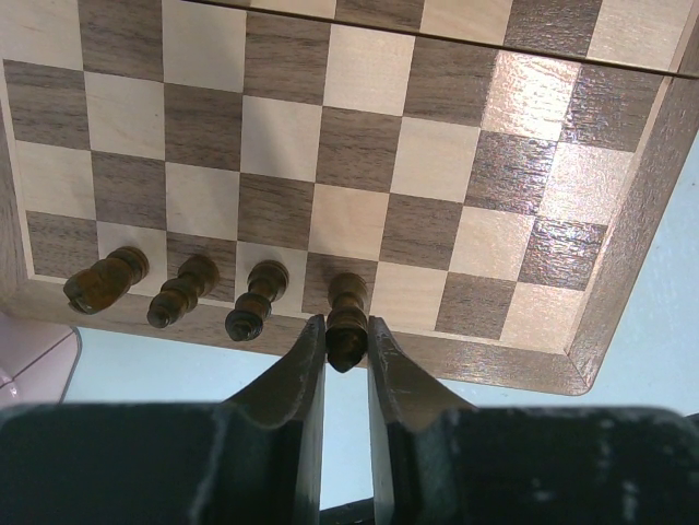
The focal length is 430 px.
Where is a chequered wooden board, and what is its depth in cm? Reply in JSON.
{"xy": [457, 174], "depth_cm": 16.9}
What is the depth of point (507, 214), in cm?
17.4
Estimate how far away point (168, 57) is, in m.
0.16
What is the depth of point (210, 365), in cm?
23.3
